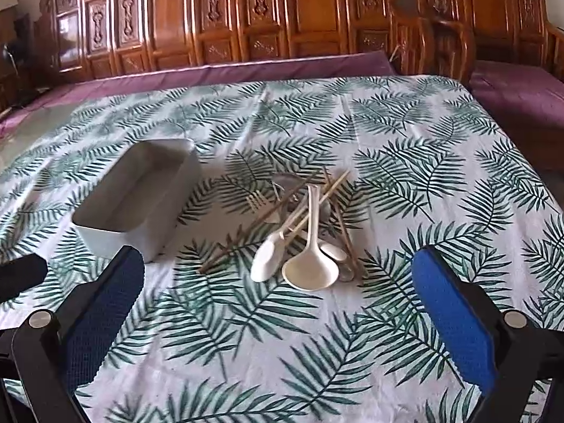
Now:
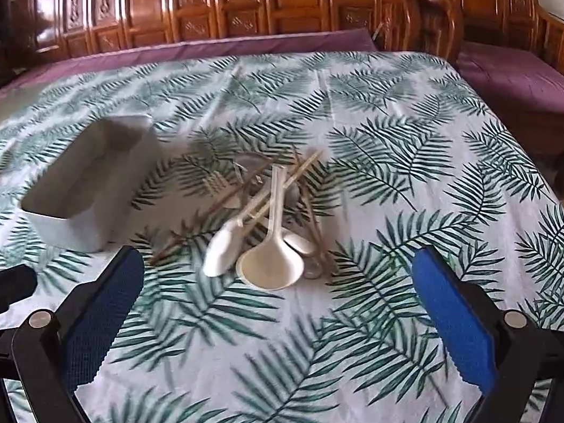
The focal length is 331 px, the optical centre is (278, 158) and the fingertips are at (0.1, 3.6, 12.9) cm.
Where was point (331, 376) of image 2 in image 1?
[365, 362]
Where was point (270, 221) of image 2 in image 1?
[308, 234]
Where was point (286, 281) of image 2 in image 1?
[324, 284]
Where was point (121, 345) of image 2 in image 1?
[177, 343]
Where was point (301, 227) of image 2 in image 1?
[334, 238]
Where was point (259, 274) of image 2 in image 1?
[300, 278]
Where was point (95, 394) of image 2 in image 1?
[153, 387]
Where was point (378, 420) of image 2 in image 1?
[405, 398]
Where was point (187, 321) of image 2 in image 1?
[237, 320]
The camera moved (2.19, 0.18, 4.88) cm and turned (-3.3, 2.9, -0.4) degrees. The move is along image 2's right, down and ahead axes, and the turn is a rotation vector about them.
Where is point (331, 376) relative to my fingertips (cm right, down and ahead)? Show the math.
Same point in image 1: (365, 362)
Lens distortion: large, but it mostly cancels out here
Corrected for the turn = (365, 362) rotated by (3.3, -2.9, 0.4) degrees = (343, 335)
Shift in y = 335 − 376 = -41 px
Pixels from centre = 335 − 158 = 177 px
Depth = (focal length × move down − pixels from centre × move ahead) / shift = (331 × 0.18 − 177 × 4.88) / (-41) = (59.58 − 863.76) / (-41) = -804.18 / (-41) = 19.6 cm
Right of the camera ≈ 3.8 cm
Down from the camera ≈ 15.5 cm
From the fingertips = (right, down, depth) − fingertips = (3.8, 15.5, 19.6) − (0.1, 3.6, 12.9) = (3.7, 11.9, 6.7) cm
If I closed now, would that point be between the fingertips? no
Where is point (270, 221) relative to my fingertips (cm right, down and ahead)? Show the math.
Same point in image 1: (308, 234)
Lens distortion: too large to triangulate
Estimated depth ≈ 32.6 cm
Right of the camera = (x − centre x) × depth / focal length = (270 − 278) × 32.6 / 331 = -0.8 cm
Down from the camera = (y − centre y) × depth / focal length = (221 − 158) × 32.6 / 331 = 6.2 cm
From the fingertips = (right, down, depth) − fingertips = (-0.8, 6.2, 32.6) − (0.1, 3.6, 12.9) = (-0.9, 2.6, 19.7) cm
If I closed now, would that point be between the fingertips? no
